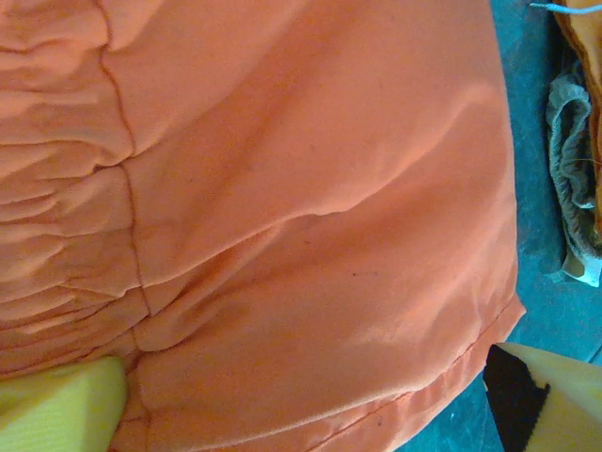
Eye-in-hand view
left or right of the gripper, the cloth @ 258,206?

left

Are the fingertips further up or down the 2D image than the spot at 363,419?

In the 2D image, the fingertips appear further up.

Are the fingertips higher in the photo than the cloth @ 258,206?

No.

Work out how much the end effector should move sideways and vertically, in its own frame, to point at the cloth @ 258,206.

You'd move 0.012 m to the left and 0.033 m up.

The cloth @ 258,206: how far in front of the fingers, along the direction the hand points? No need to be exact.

That'd be 1 inch.

